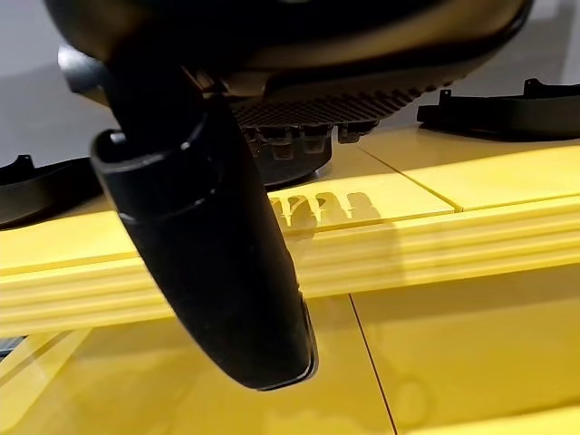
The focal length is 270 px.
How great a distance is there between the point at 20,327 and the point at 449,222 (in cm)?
28.1

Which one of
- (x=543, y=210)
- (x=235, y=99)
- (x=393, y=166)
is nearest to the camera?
(x=235, y=99)

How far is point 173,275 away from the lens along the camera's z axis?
0.210ft

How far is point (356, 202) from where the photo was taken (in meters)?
0.18

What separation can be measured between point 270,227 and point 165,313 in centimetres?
14.5

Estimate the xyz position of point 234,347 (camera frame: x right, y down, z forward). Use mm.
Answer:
(-15, 34, 75)

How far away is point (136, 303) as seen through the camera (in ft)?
0.57

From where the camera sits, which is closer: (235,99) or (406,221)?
(235,99)

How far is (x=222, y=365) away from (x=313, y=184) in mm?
186

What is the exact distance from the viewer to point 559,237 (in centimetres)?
16.3

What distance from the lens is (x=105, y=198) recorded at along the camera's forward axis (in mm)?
321

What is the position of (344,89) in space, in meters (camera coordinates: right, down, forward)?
(0.012, -0.030, 0.061)

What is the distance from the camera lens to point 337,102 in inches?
2.69

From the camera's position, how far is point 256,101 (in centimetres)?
6.3

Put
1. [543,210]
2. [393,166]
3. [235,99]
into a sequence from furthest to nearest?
[393,166], [543,210], [235,99]

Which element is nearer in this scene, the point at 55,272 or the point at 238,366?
the point at 238,366

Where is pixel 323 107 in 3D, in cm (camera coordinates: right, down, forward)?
(0.9, -3.0, 7.0)

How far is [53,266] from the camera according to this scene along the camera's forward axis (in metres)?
0.17

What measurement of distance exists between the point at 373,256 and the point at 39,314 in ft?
0.72

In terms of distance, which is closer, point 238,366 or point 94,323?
point 238,366

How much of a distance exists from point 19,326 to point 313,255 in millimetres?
201

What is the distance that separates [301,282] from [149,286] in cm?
9.6

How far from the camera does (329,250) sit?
0.516 ft
